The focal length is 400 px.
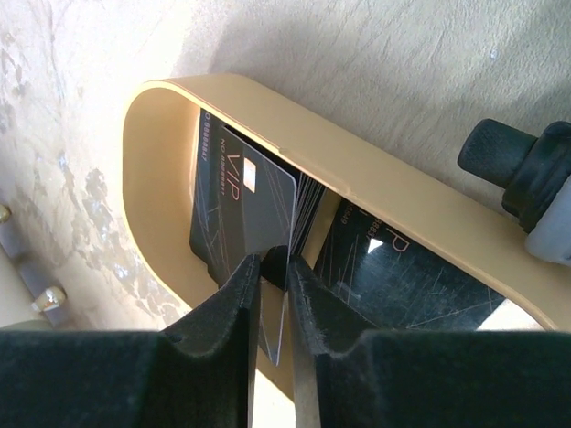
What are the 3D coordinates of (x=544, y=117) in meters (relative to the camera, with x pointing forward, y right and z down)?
(0.112, 0.072, -0.027)

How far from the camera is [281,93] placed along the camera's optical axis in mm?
164

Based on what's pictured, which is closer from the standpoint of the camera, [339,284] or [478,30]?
[478,30]

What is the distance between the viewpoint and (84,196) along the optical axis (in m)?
0.32

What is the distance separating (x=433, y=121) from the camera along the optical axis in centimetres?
13.1

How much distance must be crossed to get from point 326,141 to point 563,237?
0.230 ft

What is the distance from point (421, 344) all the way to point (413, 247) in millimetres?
115

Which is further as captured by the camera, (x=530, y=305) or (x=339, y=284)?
(x=339, y=284)

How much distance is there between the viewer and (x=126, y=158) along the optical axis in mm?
178

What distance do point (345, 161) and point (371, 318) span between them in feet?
0.24

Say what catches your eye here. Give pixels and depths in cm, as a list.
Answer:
- tray [157,170]: 19.2 cm
- black credit card [244,202]: 15.7 cm

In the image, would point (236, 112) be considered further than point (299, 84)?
No

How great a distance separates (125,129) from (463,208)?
0.14 metres

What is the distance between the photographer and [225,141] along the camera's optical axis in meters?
0.15

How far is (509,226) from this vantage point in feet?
0.38

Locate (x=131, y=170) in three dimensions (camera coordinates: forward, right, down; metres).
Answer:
(0.182, -0.071, -0.020)

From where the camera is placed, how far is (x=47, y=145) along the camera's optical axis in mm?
329

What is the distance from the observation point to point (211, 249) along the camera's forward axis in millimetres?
190
